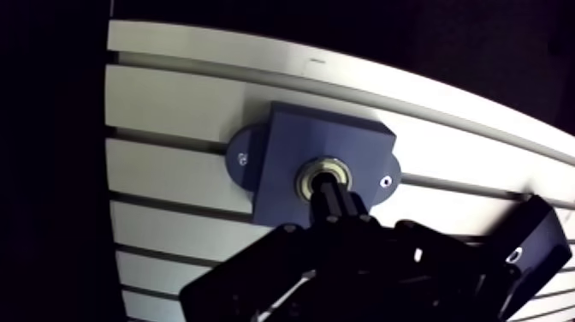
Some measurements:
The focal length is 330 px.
Query: If I'm looking through this camera, how far away is point [423, 57]? Roughly is fine.
Result: Approx. 8 inches.
Query: If I'm looking through this camera, how far away is point [349, 160]? Roughly is fine.
Result: Approx. 8 inches.
Query: If I'm looking through this camera, how far away is point [186, 193]? Roughly is fine.
Result: Approx. 9 inches.
Query: If I'm looking through this camera, how far away is point [500, 156]? Roughly is fine.
Result: Approx. 9 inches.
Query: If I'm looking through this camera, how far away is point [273, 126]? Roughly is fine.
Result: Approx. 7 inches.
Query: If I'm looking through this camera, how far away is point [293, 207]? Roughly is fine.
Result: Approx. 8 inches.
